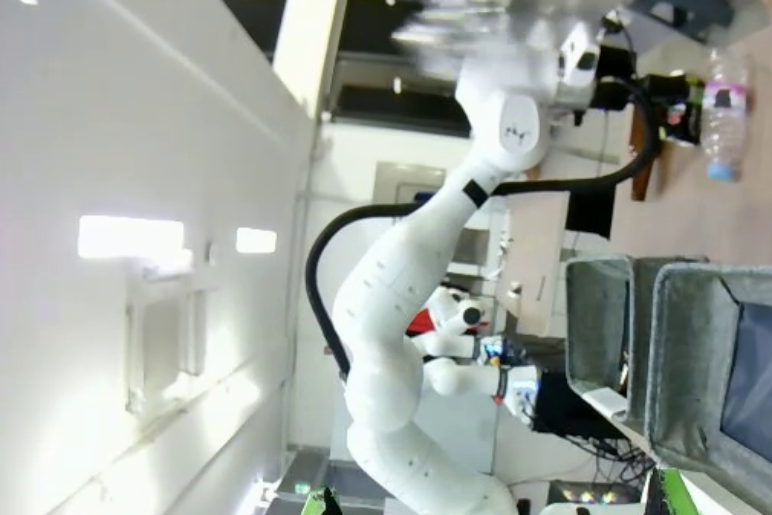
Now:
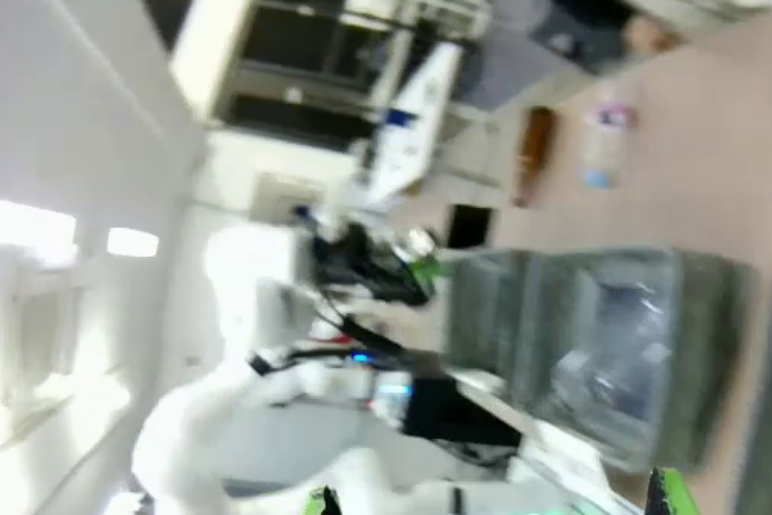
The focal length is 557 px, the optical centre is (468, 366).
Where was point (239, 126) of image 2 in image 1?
[351, 118]
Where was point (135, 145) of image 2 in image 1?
[245, 147]
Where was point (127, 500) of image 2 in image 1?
[263, 490]
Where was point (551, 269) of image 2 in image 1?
[676, 284]
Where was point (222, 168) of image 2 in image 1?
[341, 161]
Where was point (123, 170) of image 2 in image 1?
[235, 172]
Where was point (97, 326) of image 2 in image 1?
[224, 325]
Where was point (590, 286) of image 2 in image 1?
[725, 302]
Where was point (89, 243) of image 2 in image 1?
[205, 247]
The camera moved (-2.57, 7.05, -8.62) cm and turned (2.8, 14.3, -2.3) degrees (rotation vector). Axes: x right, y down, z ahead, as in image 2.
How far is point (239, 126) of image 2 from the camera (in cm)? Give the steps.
In image 1: (351, 118)
Lens distortion: too large to triangulate
Depth ≈ 472.1 cm
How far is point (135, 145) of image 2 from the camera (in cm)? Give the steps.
In image 1: (245, 147)
Lens distortion: too large to triangulate
Depth ≈ 320.7 cm
